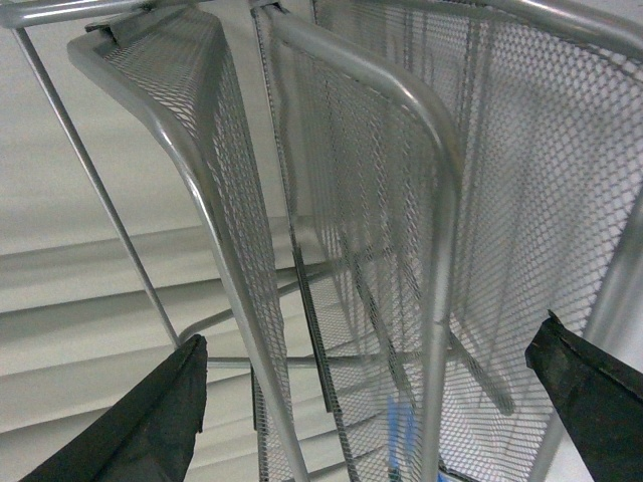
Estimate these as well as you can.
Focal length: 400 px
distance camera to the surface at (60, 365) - 19 in
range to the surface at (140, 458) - 3 in
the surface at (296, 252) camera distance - 17 in
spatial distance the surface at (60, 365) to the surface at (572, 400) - 22 in
